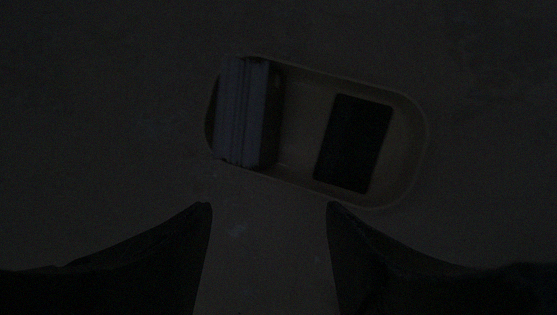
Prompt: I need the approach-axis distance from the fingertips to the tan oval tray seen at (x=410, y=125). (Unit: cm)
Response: 11.8

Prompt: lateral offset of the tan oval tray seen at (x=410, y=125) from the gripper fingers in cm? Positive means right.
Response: 12.6

